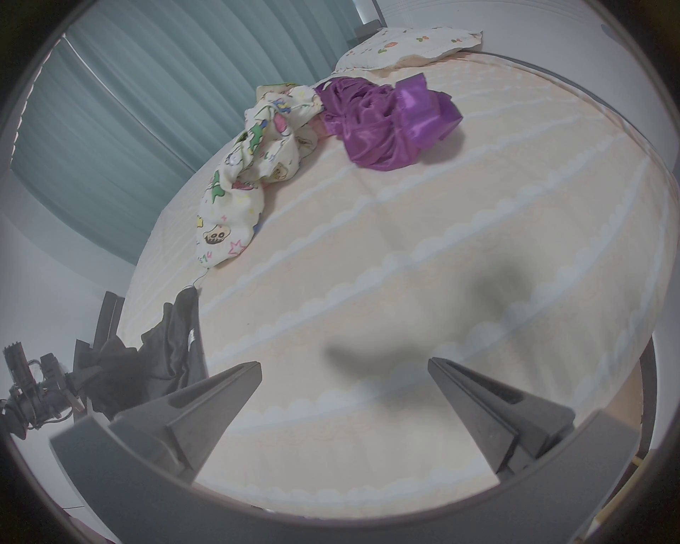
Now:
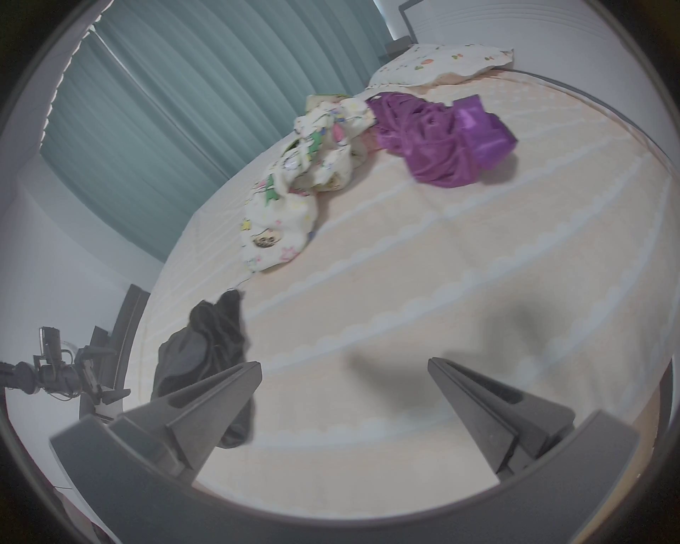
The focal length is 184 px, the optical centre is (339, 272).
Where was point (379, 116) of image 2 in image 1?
[326, 102]
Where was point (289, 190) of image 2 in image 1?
[233, 186]
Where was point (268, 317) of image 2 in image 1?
[219, 310]
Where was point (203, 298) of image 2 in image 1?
[166, 298]
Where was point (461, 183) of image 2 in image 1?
[399, 165]
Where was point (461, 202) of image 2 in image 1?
[397, 185]
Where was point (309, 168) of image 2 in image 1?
[252, 161]
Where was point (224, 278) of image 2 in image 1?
[186, 275]
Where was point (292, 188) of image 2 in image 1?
[237, 182]
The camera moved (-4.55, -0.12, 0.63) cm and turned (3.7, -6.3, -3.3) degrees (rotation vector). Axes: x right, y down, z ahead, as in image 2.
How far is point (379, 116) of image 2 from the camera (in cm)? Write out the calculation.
Same point in image 1: (326, 102)
Lens distortion: too large to triangulate
Depth ≈ 23.7 cm
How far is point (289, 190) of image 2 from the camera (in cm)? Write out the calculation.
Same point in image 1: (233, 186)
Lens distortion: too large to triangulate
Depth ≈ 22.9 cm
